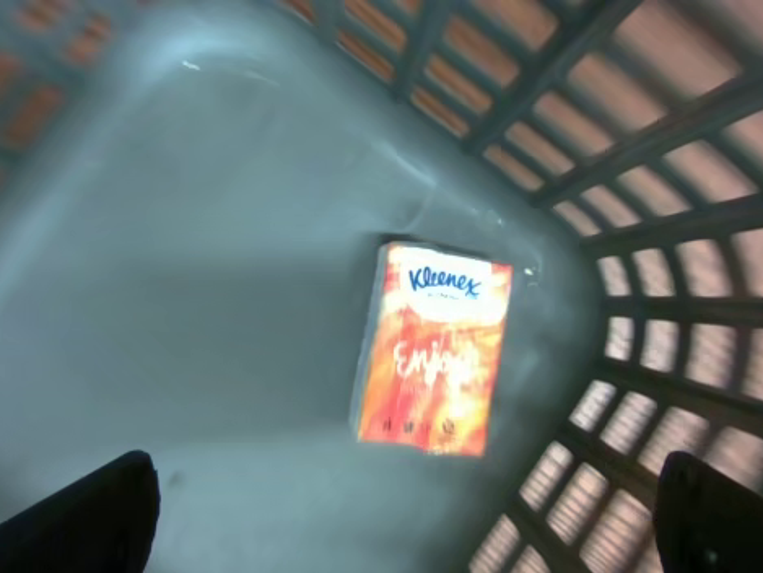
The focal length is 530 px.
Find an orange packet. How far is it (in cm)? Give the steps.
Position in the image: (431, 352)
Endpoints: (415, 447), (447, 252)
Size in the image = √((447 − 415)² + (447 − 252)²) = 198 px
Physical size ≈ 7.4 cm
Distance = focal length × physical size / size in the image = 530 × 7.4 / 198 = 19.8 cm
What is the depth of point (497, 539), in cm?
20.6
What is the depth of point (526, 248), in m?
0.226
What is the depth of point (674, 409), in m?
0.170
